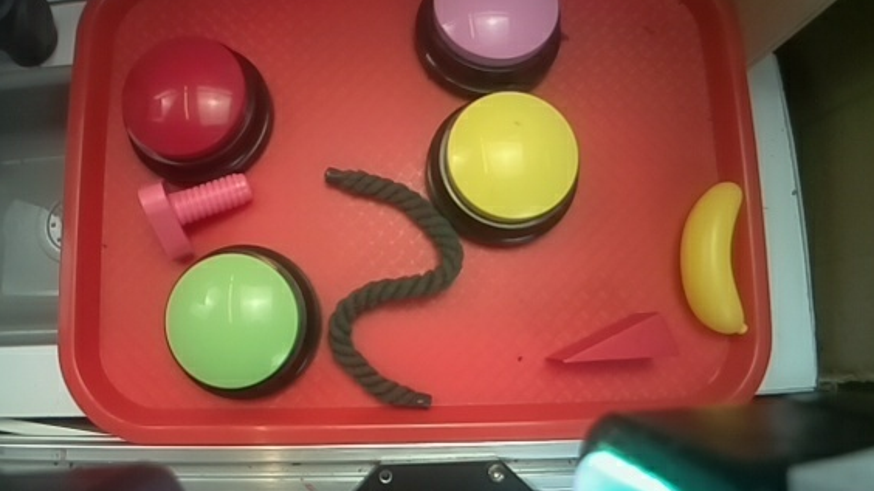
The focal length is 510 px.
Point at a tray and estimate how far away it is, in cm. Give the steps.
Location: (646, 76)
Edge pixels: (66, 197), (758, 184)
Apparent size = √((758 - 66)² + (197 - 184)²) = 692 px
Actual size ≈ 40.5 cm
Distance from the camera = focal length · actual size / apparent size = 510 · 40.5 / 692 = 29.8 cm
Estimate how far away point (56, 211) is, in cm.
30.0
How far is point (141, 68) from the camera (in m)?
0.270
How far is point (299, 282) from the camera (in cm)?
27.9
